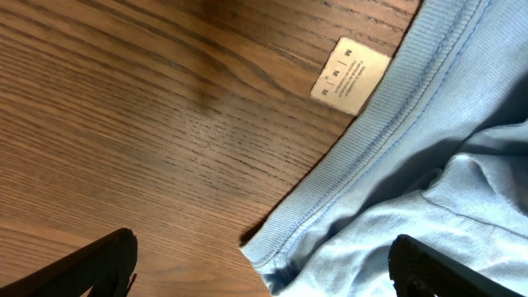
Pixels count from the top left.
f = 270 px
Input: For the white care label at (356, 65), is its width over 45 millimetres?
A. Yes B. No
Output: B
